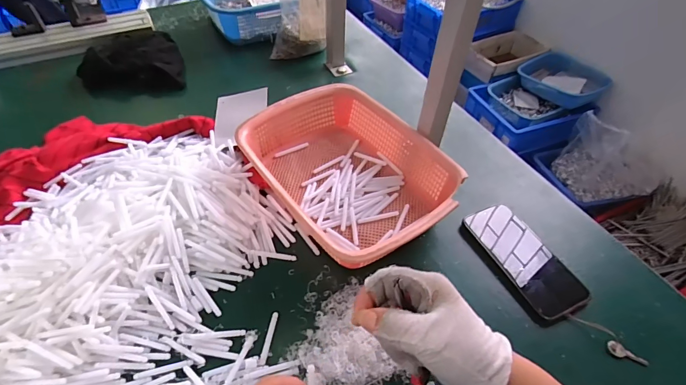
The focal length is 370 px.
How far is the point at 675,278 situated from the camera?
107.8 centimetres

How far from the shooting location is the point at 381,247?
411 mm

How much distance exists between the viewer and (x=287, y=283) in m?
0.462

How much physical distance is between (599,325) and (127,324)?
53.3 cm

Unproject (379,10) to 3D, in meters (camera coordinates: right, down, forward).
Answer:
(0.172, -0.867, 1.796)

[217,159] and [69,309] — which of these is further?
[217,159]

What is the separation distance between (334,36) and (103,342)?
62.3cm

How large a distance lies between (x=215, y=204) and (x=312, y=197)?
133 mm

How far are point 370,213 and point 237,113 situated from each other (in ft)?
0.936

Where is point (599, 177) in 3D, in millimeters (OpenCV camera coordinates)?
(850, -49, 1252)

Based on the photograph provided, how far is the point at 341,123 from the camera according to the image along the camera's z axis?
0.629 m

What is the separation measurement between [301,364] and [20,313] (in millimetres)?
301

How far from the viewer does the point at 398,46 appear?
170.4 centimetres

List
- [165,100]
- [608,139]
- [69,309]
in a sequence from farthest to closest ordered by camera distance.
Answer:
[608,139] → [165,100] → [69,309]

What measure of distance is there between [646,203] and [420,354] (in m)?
1.340

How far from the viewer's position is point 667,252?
112.7cm

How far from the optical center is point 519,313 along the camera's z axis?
0.438m

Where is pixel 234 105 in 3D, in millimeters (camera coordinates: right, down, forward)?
(-184, -148, 632)

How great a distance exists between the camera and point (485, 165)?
1.957 ft

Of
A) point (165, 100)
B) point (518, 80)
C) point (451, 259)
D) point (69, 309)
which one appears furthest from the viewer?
point (518, 80)

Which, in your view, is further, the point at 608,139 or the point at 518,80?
the point at 518,80

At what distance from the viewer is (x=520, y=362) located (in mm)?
279

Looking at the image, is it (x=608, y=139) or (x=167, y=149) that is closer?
(x=167, y=149)
